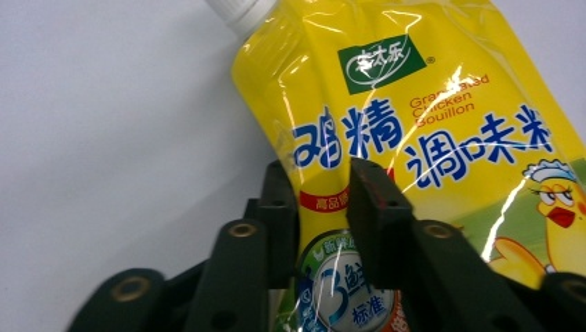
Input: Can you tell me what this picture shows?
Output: A black robotic gripper is closed around a shiny yellow pouch of granulated chicken bouillon on a pale, plain surface.
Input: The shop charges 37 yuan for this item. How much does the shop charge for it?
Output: The shop charges 37 yuan.
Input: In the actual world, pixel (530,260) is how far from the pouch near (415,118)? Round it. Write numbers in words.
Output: five centimetres
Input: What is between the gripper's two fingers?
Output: Part of the yellow bouillon pouch is between the gripper's fingers.
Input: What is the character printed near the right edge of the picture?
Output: A cartoon chicken
